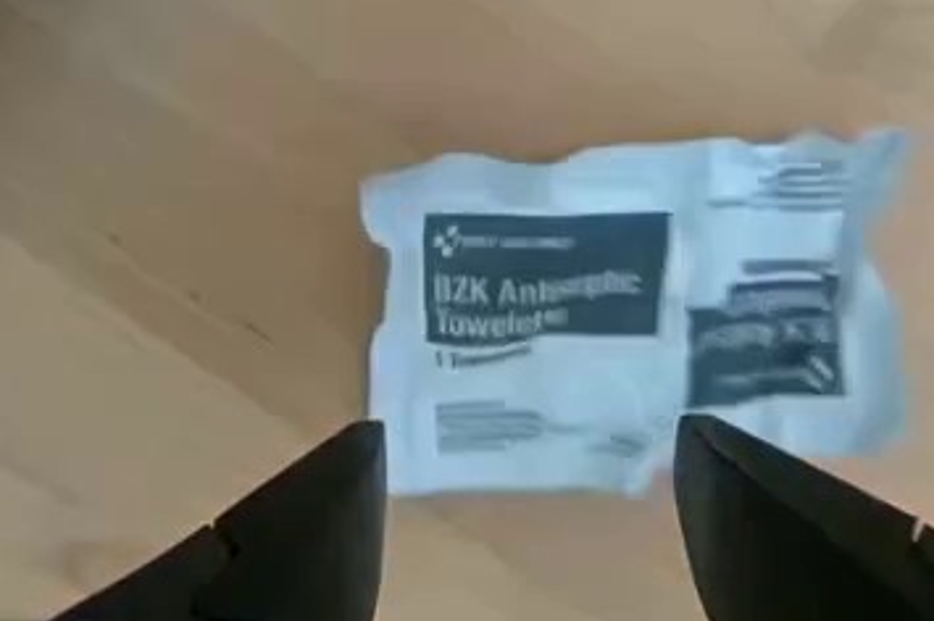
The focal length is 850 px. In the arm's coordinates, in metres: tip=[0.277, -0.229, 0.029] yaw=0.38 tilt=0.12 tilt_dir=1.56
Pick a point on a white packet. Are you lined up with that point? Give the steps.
White packet: pixel (638, 282)
Where the gripper would land: (508, 377)
Error right in the image ≈ 0.019 m
Error up in the image ≈ 0.015 m
Image right, in the arm's axes = (cos(yaw), sin(yaw)) = (cos(0.38), sin(0.38)) = (0.929, 0.371)
Image up, in the arm's axes = (-sin(yaw), cos(yaw)) = (-0.371, 0.929)
Move = error right × image right + error up × image up = 0.019 × (0.929, 0.371) + 0.015 × (-0.371, 0.929) = (0.012, 0.021) m
Target = tip + move = (0.277, -0.229) + (0.012, 0.021) = (0.289, -0.208) m
Distance to move = √(0.012² + 0.021²) = 0.024 m
Lined up (within 0.02 m)? 0.024 ≥ 0.02, so no
